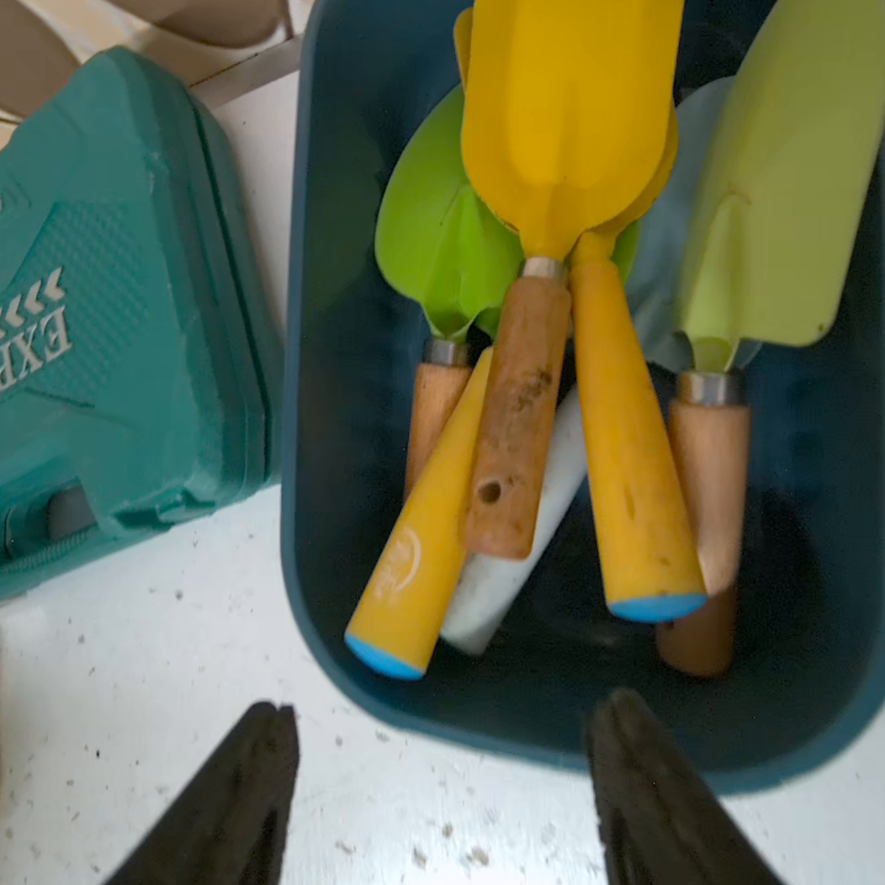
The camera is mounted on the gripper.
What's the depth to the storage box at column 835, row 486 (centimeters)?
Close to 15.3 centimeters.
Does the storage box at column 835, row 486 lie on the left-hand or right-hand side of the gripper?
Pretty sure it's right.
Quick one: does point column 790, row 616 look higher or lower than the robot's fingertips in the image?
Point column 790, row 616 is higher in the image.
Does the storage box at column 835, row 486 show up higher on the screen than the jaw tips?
Yes.
